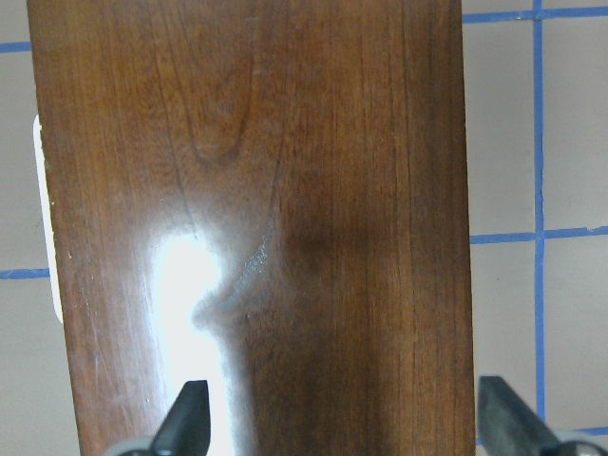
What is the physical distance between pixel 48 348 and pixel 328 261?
39.1 cm

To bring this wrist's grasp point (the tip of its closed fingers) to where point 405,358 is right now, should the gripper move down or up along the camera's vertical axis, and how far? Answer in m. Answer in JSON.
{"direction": "down", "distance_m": 0.026}

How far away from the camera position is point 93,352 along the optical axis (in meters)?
0.28

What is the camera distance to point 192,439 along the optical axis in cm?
12.5

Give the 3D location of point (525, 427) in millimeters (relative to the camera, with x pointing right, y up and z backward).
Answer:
(57, -51, -113)

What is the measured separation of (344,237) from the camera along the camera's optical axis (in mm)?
276

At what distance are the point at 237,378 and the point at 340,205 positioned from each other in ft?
0.42

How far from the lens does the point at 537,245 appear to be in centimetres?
50.1

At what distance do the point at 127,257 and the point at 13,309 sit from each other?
12.39 inches

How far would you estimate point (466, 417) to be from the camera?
0.29 metres

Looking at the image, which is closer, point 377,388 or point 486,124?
point 377,388

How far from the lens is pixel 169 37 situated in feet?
0.86

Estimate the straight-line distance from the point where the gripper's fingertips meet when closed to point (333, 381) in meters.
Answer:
0.13

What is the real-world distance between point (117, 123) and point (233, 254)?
0.10m

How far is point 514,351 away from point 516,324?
32 mm

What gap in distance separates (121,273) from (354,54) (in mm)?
197

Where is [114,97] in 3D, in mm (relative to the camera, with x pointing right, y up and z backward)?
(-115, 80, -264)

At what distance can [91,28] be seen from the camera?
260 millimetres

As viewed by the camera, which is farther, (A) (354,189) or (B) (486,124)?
(B) (486,124)

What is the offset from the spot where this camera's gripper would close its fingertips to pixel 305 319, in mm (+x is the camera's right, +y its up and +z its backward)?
(-13, 0, -120)

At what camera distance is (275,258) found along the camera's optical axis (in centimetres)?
27.6

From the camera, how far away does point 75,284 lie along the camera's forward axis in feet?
0.90

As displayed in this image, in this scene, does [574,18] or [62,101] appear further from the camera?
[574,18]

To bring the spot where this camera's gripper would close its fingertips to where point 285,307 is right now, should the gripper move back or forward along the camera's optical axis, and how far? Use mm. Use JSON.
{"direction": "forward", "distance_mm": 119}

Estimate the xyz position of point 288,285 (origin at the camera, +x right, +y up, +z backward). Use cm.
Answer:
(-1.1, -3.5, -27.8)
